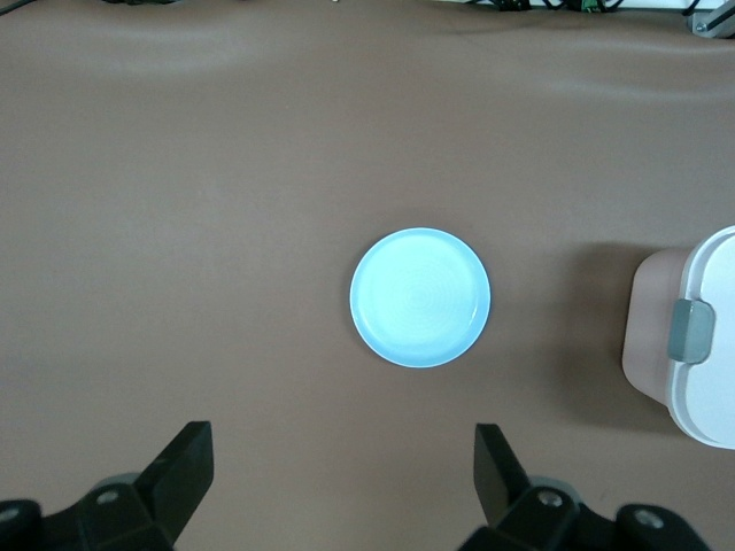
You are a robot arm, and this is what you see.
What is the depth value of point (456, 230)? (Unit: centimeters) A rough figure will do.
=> Roughly 61 cm from the viewpoint.
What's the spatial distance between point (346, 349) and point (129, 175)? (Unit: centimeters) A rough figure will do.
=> Somewhere around 38 cm.
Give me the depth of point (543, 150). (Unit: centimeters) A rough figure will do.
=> Roughly 61 cm from the viewpoint.
